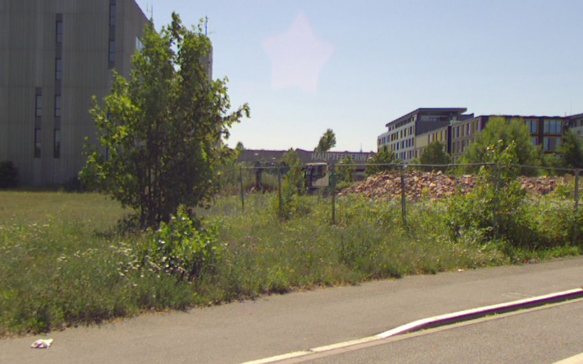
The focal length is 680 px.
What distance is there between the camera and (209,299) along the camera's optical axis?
27.3ft

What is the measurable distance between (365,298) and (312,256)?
6.43 feet

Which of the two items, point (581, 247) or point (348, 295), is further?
point (581, 247)

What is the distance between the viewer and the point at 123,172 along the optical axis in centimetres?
1566

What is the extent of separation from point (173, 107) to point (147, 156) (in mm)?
1314

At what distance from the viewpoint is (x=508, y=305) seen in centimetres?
893

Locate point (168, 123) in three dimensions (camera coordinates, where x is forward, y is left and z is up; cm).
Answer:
(1523, 280, 127)

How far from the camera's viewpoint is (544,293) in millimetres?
9863

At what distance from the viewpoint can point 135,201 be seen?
638 inches

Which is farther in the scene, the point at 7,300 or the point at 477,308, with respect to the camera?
the point at 477,308

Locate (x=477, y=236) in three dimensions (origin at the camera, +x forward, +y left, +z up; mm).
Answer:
(14029, -3733, -1053)

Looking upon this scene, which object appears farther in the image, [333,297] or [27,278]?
[333,297]

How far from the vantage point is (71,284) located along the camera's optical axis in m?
7.49

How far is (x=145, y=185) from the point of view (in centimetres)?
1786

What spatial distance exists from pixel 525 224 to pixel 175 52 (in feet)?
29.2

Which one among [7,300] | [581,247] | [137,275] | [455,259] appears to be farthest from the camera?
[581,247]

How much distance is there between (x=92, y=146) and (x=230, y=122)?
3.48m

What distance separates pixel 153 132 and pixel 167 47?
1.97m

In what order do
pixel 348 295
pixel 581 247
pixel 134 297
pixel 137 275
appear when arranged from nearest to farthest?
pixel 134 297
pixel 137 275
pixel 348 295
pixel 581 247

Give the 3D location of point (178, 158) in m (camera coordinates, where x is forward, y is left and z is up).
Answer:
(15.90, 2.67, 0.53)

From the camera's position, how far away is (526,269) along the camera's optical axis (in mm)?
12572

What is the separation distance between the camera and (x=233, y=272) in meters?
8.93

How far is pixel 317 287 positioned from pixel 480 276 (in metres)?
3.27
